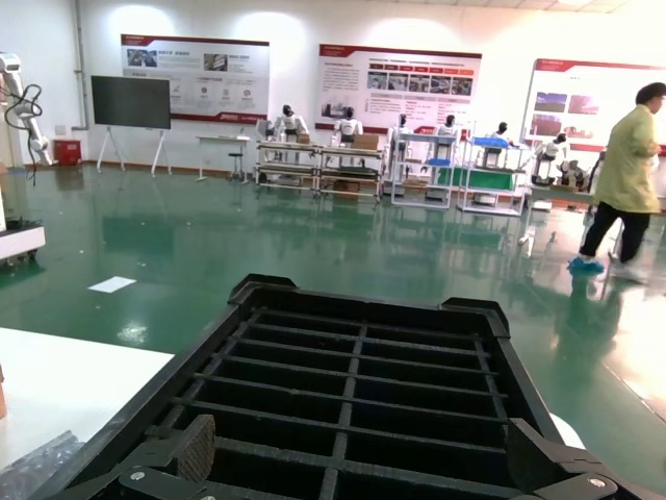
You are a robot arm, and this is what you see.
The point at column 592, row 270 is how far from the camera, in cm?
357.8
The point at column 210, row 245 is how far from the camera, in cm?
361.3
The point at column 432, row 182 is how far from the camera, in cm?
562.8
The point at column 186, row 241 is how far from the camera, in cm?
366.8
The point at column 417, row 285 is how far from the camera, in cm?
299.6
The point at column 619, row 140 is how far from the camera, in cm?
306.0
